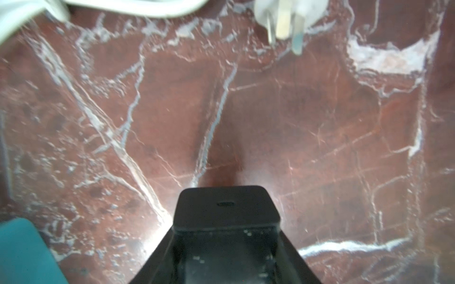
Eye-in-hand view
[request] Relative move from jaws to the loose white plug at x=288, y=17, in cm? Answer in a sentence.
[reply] The arm brings its fingertips to the loose white plug at x=288, y=17 by translating the gripper 3.0 cm to the right, 10.3 cm up and 3.0 cm forward.
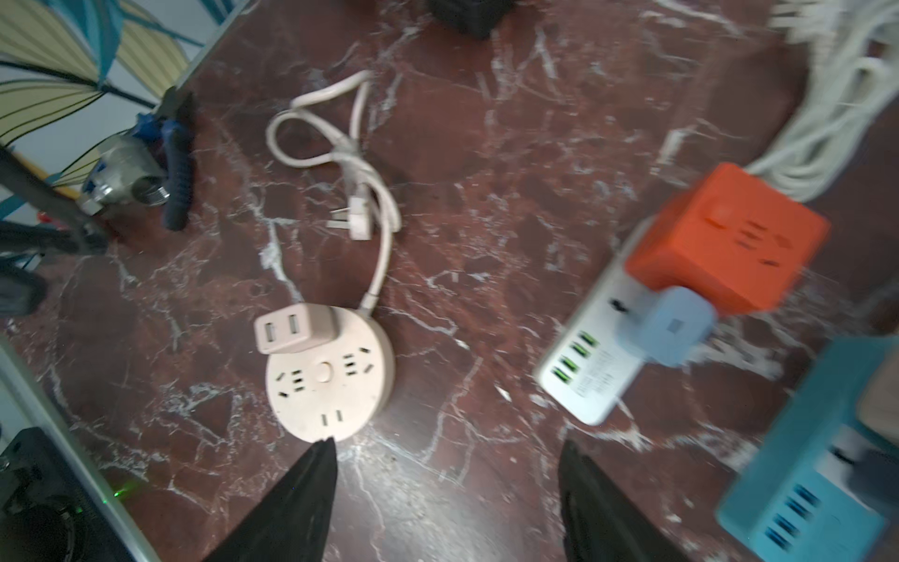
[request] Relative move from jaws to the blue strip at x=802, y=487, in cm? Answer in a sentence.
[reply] The arm brings its fingertips to the blue strip at x=802, y=487 by translating the gripper 22.6 cm to the right, 11.2 cm down and 6.2 cm forward.
